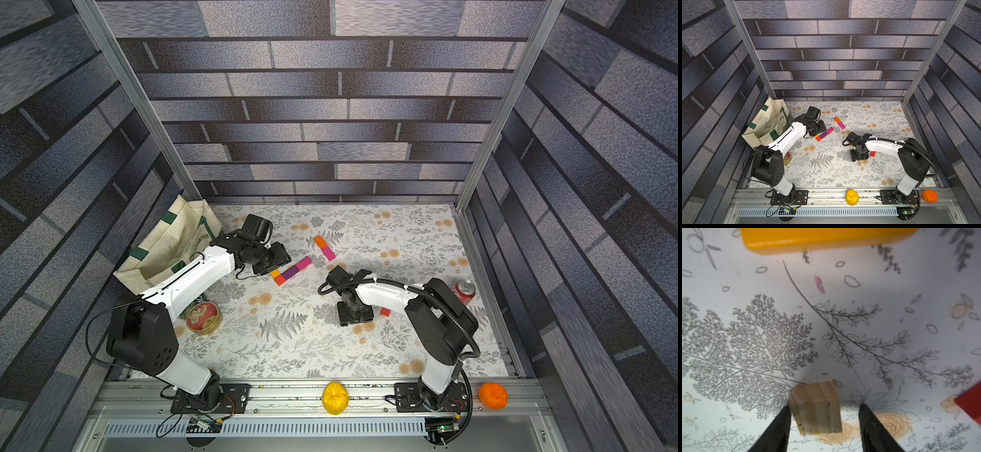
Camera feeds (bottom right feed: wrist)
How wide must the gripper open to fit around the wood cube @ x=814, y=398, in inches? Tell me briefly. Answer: A gripper closing on the wood cube @ x=814, y=398 needs an opening of about 1.2 in.
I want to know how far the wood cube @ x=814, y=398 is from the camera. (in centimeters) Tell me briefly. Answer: Seen from the camera, the wood cube @ x=814, y=398 lies at a depth of 7.9 cm.
